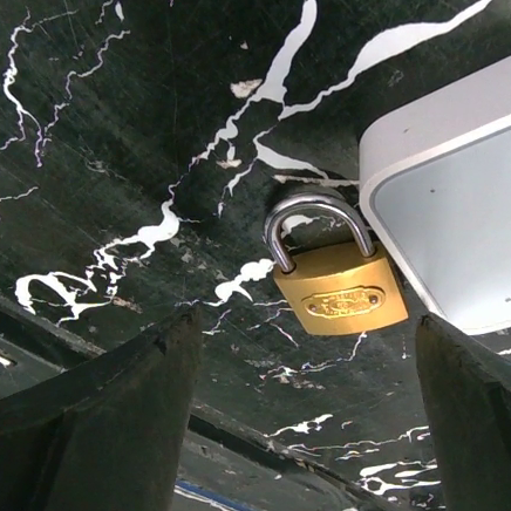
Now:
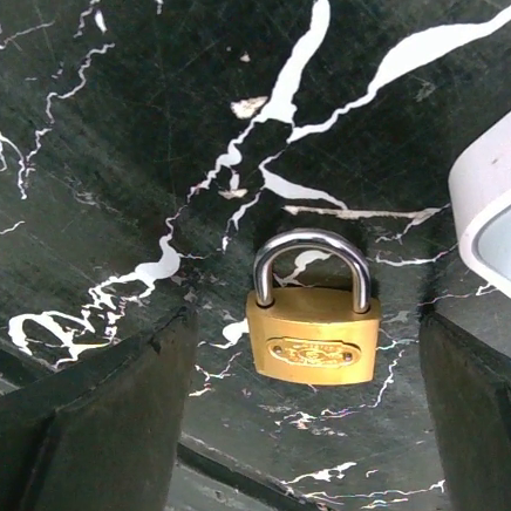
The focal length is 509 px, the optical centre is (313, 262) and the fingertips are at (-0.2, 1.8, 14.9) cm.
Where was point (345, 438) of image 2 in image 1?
[322, 391]
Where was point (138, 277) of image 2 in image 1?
[140, 239]
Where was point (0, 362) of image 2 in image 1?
[2, 323]
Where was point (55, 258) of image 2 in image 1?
[64, 222]
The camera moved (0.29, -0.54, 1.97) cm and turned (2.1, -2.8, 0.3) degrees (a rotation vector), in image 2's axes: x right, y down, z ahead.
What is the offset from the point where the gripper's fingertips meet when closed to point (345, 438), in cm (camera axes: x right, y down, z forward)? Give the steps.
Same point in image 1: (322, 391)
Lens distortion: small
Corrected for the turn = (322, 391) rotated by (-2.1, 2.8, -0.3) degrees = (348, 411)
Parallax in y = 411 - 438 = -27 px
Pixels from centre = 411 - 262 = 149 px
Depth = (focal length * move down - pixels from centre * move ahead) / parallax = (509 * (-0.54) - 149 * 1.97) / (-27) = (-274.86 - 293.53) / (-27) = -568.39 / (-27) = 21.1 cm
Right of the camera = (x - centre x) * depth / focal length = (345 - 313) * 21.1 / 509 = 1.3 cm
Down from the camera = (y - centre y) * depth / focal length = (438 - 262) * 21.1 / 509 = 7.3 cm
From the fingertips = (right, down, depth) - fingertips = (1.3, 7.3, 21.1) - (-0.2, 1.8, 14.9) = (1.5, 5.5, 6.2) cm
Would closing now pinch that exact spot? no
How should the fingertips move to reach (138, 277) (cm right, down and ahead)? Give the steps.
Same point in image 1: (140, 239)
Lens distortion: small
Corrected for the turn = (140, 239) rotated by (-2.1, 2.8, -0.3) degrees = (167, 259)
Parallax in x = 167 - 138 = 29 px
Pixels from centre = 167 - 313 = -146 px
Depth = (focal length * move right - pixels from centre * move ahead) / parallax = (509 * 0.29 - (-146) * 1.97) / 29 = (147.61 - (-287.62)) / 29 = 435.23 / 29 = 15.0 cm
Right of the camera = (x - centre x) * depth / focal length = (138 - 313) * 15.0 / 509 = -5.2 cm
Down from the camera = (y - centre y) * depth / focal length = (277 - 262) * 15.0 / 509 = 0.4 cm
From the fingertips = (right, down, depth) - fingertips = (-5.2, 0.4, 15.0) - (-0.2, 1.8, 14.9) = (-5.0, -1.4, 0.1) cm
Would closing now pinch that exact spot? maybe
